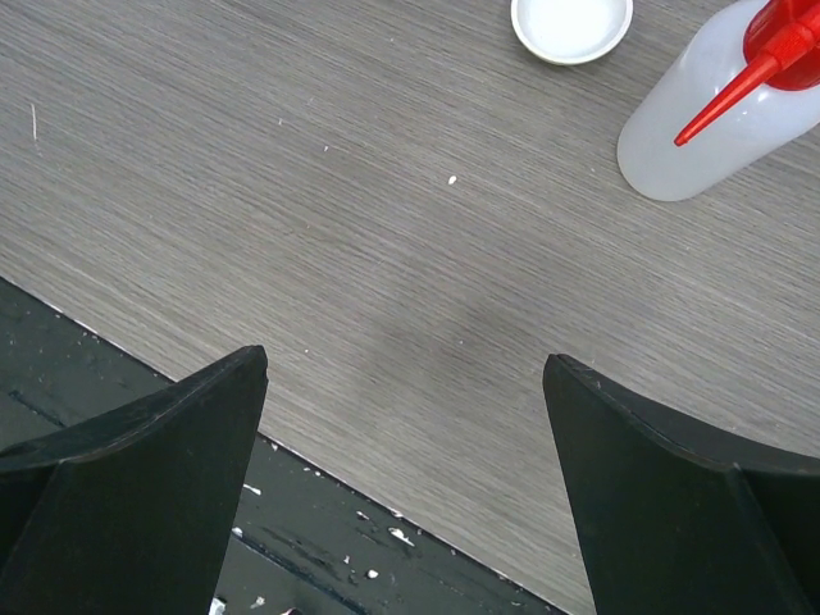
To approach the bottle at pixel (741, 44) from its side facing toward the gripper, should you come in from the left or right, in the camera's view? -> Left.
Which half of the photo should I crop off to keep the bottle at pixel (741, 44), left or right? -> Left.
